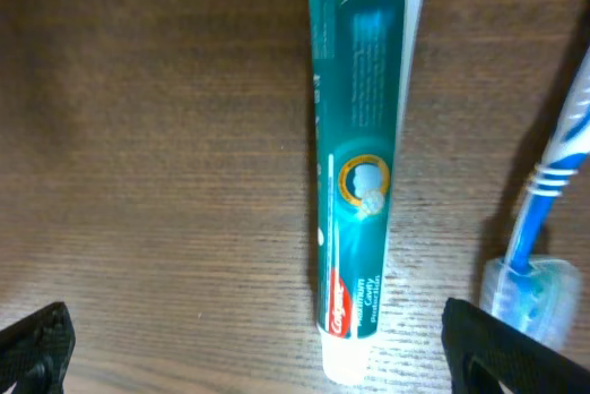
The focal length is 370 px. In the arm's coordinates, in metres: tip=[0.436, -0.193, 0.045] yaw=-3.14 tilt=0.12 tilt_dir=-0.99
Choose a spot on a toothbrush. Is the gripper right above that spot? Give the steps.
Toothbrush: pixel (530, 285)
Spot straight below the gripper: (256, 244)
Error right in the image ~ 0.088 m
Error up in the image ~ -0.002 m
Image right, in the arm's axes = (cos(yaw), sin(yaw)) = (cos(-3.14), sin(-3.14)) = (-1.000, -0.002)
Image up, in the arm's axes = (-sin(yaw), cos(yaw)) = (0.002, -1.000)
Move = error right * image right + error up * image up = 0.088 * (-1.000, -0.002) + (-0.002) * (0.002, -1.000) = (-0.088, 0.002) m
Goal = tip + move = (0.436, -0.193) + (-0.088, 0.002) = (0.348, -0.191) m
Length of the move = sqrt((-0.088)**2 + 0.002**2) = 0.088 m
Lined up (within 0.02 m)? 0.088 >= 0.02, so no
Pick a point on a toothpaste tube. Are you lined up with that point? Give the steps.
Toothpaste tube: pixel (365, 16)
Spot straight below the gripper: (256, 244)
Error right in the image ~ 0.029 m
Error up in the image ~ 0.076 m
Image right, in the arm's axes = (cos(yaw), sin(yaw)) = (cos(-3.14), sin(-3.14)) = (-1.000, -0.002)
Image up, in the arm's axes = (-sin(yaw), cos(yaw)) = (0.002, -1.000)
Move = error right * image right + error up * image up = 0.029 * (-1.000, -0.002) + 0.076 * (0.002, -1.000) = (-0.029, -0.076) m
Goal = tip + move = (0.436, -0.193) + (-0.029, -0.076) = (0.407, -0.269) m
Length of the move = sqrt((-0.029)**2 + (-0.076)**2) = 0.081 m
Lined up (within 0.02 m)? 0.081 >= 0.02, so no
